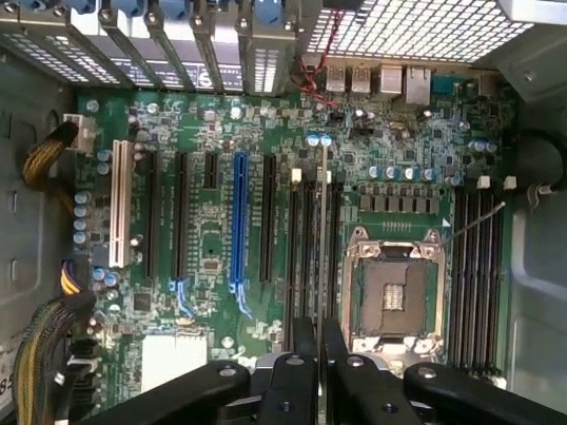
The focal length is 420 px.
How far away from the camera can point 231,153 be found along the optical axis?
29.8 centimetres

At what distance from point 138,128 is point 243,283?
13.3 cm

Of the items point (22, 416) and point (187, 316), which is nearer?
point (22, 416)

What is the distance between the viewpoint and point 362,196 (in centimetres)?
29.8

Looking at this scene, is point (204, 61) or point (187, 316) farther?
point (187, 316)

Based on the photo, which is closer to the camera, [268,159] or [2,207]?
[2,207]

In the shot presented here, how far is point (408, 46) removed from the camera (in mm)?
243

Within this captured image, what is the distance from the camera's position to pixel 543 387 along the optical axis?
0.913 ft

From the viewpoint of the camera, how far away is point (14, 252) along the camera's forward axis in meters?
0.23

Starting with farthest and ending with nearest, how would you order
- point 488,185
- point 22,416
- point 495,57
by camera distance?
point 488,185 > point 495,57 > point 22,416

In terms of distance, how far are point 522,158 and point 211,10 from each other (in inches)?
9.74

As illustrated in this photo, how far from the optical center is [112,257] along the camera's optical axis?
0.28 meters

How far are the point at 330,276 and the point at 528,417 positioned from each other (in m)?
0.22

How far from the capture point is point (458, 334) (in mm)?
312

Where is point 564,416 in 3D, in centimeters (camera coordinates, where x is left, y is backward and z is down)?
(-5.6, -8.2, 4.0)

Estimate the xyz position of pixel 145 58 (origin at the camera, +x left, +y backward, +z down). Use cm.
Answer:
(7.6, -22.7, -8.5)

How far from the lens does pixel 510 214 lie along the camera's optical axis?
31.3 cm

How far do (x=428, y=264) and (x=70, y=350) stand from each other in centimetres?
26.3

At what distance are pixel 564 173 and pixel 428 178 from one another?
8.4 centimetres

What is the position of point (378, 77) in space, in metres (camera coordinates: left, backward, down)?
(-0.064, -0.278, -0.091)

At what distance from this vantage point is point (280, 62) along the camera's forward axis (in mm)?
223

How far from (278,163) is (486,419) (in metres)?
0.23

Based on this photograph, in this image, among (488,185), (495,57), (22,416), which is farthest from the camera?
(488,185)
